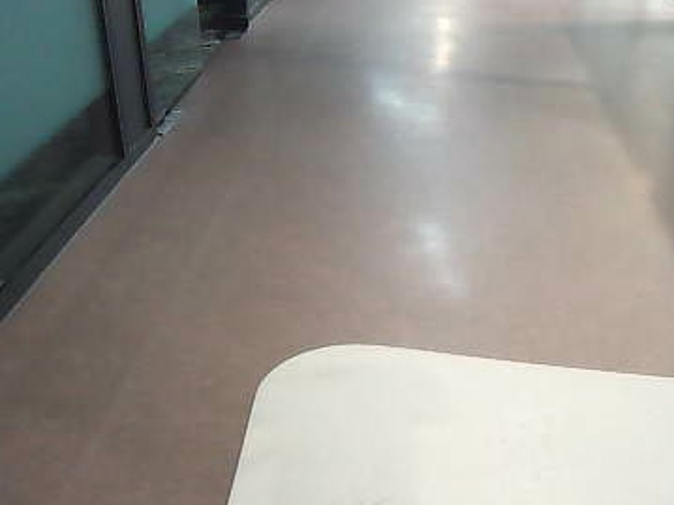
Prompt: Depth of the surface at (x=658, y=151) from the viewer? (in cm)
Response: 259.4 centimeters

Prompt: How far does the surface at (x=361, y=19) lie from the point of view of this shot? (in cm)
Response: 386.1 centimeters

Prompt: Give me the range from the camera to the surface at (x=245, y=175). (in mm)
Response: 2370 millimeters

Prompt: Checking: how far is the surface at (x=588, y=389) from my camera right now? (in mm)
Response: 369 millimeters

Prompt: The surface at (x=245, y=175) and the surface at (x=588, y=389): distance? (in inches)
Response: 80.7 inches

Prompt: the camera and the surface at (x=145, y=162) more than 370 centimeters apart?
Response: no

